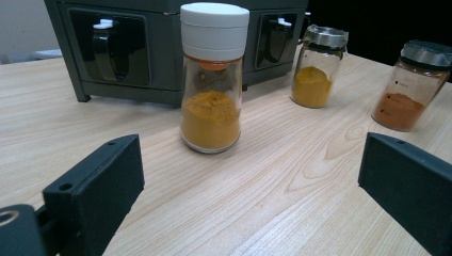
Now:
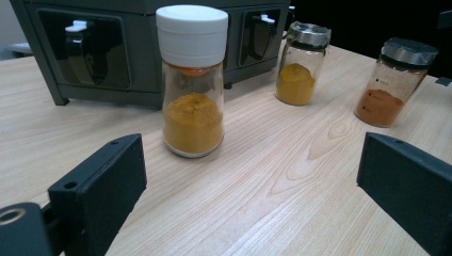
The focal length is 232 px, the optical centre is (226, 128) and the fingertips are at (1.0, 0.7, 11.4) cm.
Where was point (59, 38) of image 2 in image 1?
[86, 37]
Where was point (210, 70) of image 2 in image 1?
[230, 65]
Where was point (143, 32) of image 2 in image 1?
[165, 31]
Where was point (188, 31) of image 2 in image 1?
[211, 24]
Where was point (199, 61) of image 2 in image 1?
[220, 54]
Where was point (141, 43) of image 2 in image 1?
[163, 42]
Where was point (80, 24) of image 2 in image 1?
[107, 22]
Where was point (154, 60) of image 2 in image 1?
[174, 59]
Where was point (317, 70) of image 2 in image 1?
[333, 74]
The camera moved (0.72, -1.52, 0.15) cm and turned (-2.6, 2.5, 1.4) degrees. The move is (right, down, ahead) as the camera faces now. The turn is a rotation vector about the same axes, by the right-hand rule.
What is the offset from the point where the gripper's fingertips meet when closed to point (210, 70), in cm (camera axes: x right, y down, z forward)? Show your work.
Match in image 1: (230, 65)
Lens distortion: small
Without the rotation = (230, 65) rotated by (2.6, -2.5, -1.4) degrees = (218, 54)
Shift in y = 54 - 70 = -16 px
Pixels from centre = 54 - 128 = -74 px
Depth = (focal length * move down - pixels from centre * move ahead) / shift = (232 * (-1.52) - (-74) * 0.15) / (-16) = (-352.64 - (-11.1)) / (-16) = -341.54 / (-16) = 21.3 cm
Right of the camera = (x - centre x) * depth / focal length = (210 - 226) * 21.3 / 232 = -1.5 cm
Down from the camera = (y - centre y) * depth / focal length = (70 - 128) * 21.3 / 232 = -5.3 cm
Offset = (right, down, depth) - fingertips = (-1.5, -5.3, 21.3) - (1.0, 0.7, 11.4) = (-2.5, -6.0, 9.9) cm
Between the fingers? no
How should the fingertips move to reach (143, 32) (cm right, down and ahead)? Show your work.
Match in image 1: (165, 31)
Lens distortion: small
Without the rotation = (165, 31) rotated by (2.6, -2.5, -1.4) degrees = (150, 19)
Shift in y = 19 - 32 = -13 px
Pixels from centre = 19 - 128 = -109 px
Depth = (focal length * move down - pixels from centre * move ahead) / shift = (232 * (-1.52) - (-109) * 0.15) / (-13) = (-352.64 - (-16.35)) / (-13) = -336.29 / (-13) = 25.9 cm
Right of the camera = (x - centre x) * depth / focal length = (143 - 226) * 25.9 / 232 = -9.3 cm
Down from the camera = (y - centre y) * depth / focal length = (32 - 128) * 25.9 / 232 = -10.7 cm
Offset = (right, down, depth) - fingertips = (-9.3, -10.7, 25.9) - (1.0, 0.7, 11.4) = (-10.3, -11.4, 14.5) cm
Between the fingers? no
